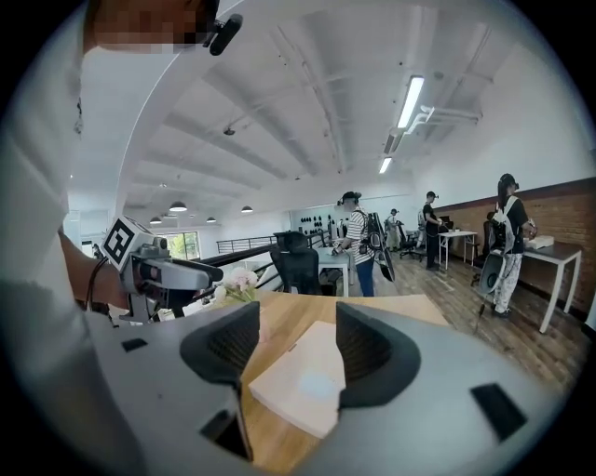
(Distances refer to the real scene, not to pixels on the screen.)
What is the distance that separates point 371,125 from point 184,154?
5093 millimetres

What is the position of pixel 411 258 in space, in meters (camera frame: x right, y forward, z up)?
(3.370, 3.443, -0.703)

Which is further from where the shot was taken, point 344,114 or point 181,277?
point 344,114

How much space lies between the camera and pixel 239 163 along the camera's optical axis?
14.316ft

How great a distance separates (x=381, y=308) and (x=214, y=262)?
1.12 metres

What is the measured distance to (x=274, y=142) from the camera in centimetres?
362.2

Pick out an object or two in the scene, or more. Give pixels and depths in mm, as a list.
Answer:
- black office chair (298,256): 1160 mm

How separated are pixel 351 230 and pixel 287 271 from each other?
0.86m

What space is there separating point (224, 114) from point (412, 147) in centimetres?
489.8

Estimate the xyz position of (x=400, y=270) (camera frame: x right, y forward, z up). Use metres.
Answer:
(2.481, 2.852, -0.836)

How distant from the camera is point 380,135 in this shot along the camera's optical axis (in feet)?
9.61

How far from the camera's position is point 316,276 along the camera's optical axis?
116.6 centimetres

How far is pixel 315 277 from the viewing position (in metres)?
1.17

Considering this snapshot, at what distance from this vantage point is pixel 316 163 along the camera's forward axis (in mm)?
5050

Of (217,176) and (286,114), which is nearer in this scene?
(286,114)

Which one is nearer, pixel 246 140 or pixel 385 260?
pixel 385 260

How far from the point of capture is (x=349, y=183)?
17.608ft

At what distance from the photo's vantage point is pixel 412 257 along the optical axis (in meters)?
3.55
